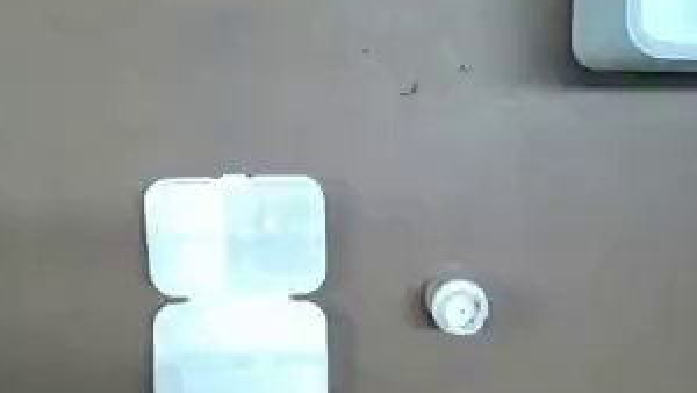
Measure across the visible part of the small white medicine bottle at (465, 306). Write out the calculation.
Physical size ≈ 3.9 cm
Opposite edges: (424, 306), (489, 306)
Apparent size = 489 - 424 = 65 px
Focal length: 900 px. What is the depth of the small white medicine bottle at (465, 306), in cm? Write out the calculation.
Distance = focal length × physical size / apparent size = 900 × 3.9 / 65 = 54.0 cm
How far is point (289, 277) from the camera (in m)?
0.56
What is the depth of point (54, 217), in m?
0.57
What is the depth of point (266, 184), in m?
0.54
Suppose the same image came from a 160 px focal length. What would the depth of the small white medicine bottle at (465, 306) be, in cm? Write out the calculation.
Distance = focal length × physical size / apparent size = 160 × 3.9 / 65 = 9.6 cm
